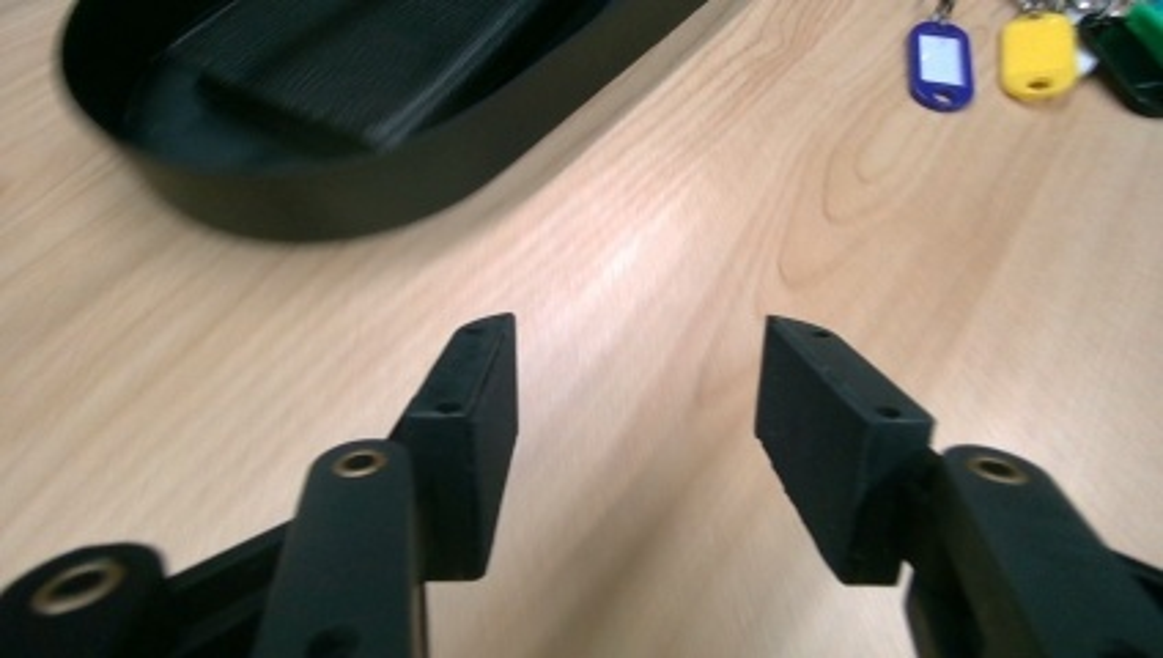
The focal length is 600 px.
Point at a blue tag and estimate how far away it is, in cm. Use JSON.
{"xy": [939, 42], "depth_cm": 22.1}
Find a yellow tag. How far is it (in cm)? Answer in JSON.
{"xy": [1040, 64], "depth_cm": 21.0}
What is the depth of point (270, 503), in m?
0.14
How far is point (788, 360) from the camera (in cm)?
9.1
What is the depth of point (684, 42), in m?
0.23
